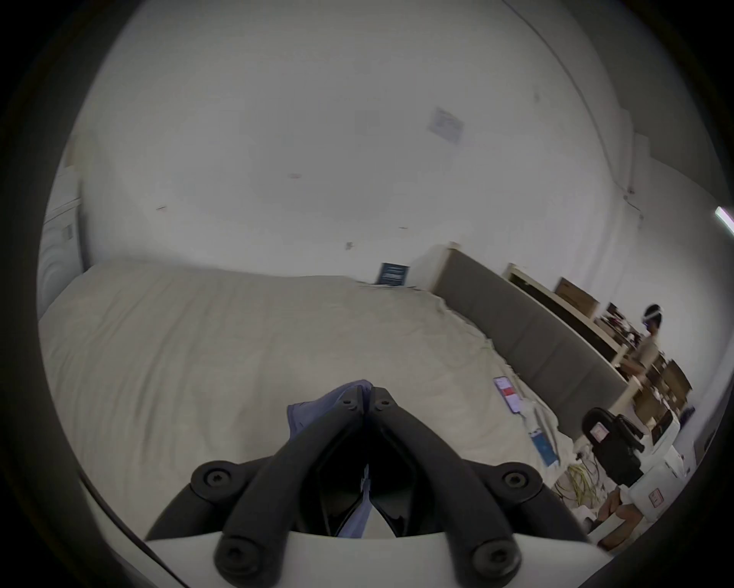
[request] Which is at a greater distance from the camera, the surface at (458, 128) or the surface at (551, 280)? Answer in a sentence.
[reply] It's the surface at (551, 280).
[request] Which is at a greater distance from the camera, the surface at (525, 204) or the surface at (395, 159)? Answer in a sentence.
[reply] It's the surface at (525, 204).
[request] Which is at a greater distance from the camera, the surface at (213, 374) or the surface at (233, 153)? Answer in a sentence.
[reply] It's the surface at (233, 153).
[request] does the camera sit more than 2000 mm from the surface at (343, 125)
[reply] No
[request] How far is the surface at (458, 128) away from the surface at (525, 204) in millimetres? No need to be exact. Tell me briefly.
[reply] Around 887 mm.
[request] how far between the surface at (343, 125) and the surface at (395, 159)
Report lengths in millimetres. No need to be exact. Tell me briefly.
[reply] Looks like 302 mm.
